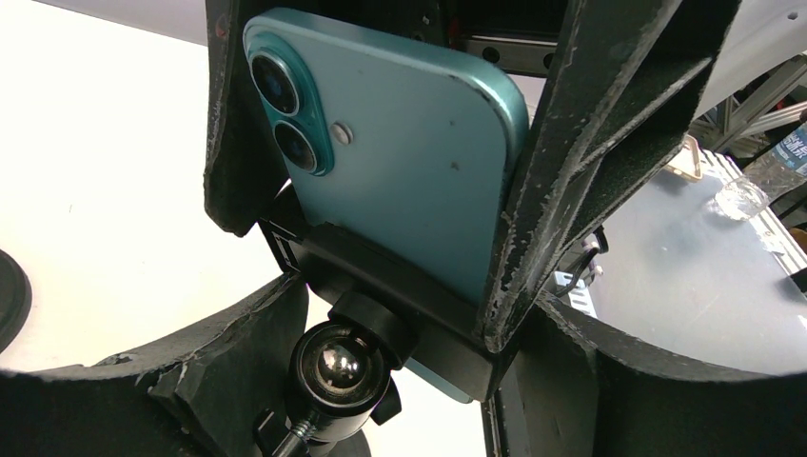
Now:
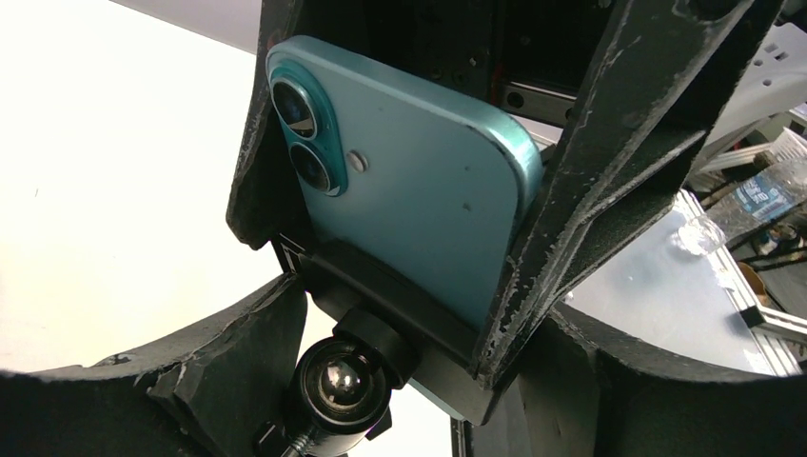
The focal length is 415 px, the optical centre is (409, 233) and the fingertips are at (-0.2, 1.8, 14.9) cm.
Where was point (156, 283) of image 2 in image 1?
[177, 286]
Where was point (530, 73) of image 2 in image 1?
[488, 23]
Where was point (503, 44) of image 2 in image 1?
out of view
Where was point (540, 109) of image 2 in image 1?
[516, 60]
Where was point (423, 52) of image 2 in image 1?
[377, 13]
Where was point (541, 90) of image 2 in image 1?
[510, 40]
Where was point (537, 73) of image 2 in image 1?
[496, 22]
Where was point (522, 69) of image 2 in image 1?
[480, 21]
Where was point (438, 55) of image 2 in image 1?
[393, 12]
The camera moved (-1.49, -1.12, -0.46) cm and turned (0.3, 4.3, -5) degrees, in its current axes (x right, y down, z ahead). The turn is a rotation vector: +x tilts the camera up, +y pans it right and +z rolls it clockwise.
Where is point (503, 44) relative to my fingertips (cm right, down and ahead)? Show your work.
Same point in image 1: out of view, so can't triangulate
Depth by eye: about 13.5 cm
Right of the camera = (x - centre x) * depth / focal length = (503 - 409) * 13.5 / 415 = 3.1 cm
Down from the camera = (y - centre y) * depth / focal length = (44 - 233) * 13.5 / 415 = -6.1 cm
Offset = (right, down, depth) - fingertips = (3.1, -6.1, 13.5) - (-0.2, 1.8, 14.9) = (3.3, -7.9, -1.4) cm
Would closing now pinch that exact spot? no
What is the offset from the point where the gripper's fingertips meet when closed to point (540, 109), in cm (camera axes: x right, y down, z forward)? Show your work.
Same point in image 1: (516, 60)
Lens distortion: small
With the camera's turn undone = (516, 60) rotated by (-0.3, -4.3, 5) degrees = (497, 74)
Disparity in x = 497 - 540 = -43 px
Pixels from centre = 497 - 409 = 88 px
Depth = (focal length * move right - pixels from centre * move ahead) / disparity = (415 * (-1.49) - 88 * (-0.46)) / (-43) = (-618.35 - (-40.48)) / (-43) = -577.87 / (-43) = 13.4 cm
Right of the camera = (x - centre x) * depth / focal length = (540 - 409) * 13.4 / 415 = 4.2 cm
Down from the camera = (y - centre y) * depth / focal length = (109 - 233) * 13.4 / 415 = -4.0 cm
Offset = (right, down, depth) - fingertips = (4.2, -4.0, 13.4) - (-0.2, 1.8, 14.9) = (4.4, -5.8, -1.5) cm
Would closing now pinch that exact spot? no
